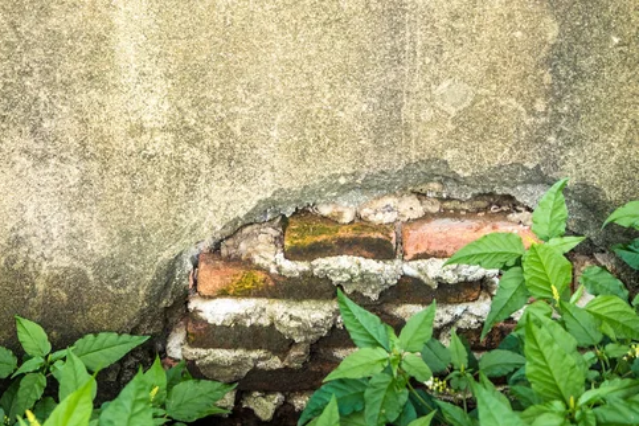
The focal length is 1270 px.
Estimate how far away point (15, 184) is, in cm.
172.8
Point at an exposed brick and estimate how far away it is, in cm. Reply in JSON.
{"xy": [454, 234], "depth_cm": 179.1}
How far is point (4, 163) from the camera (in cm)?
171.8
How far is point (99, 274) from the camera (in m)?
1.77
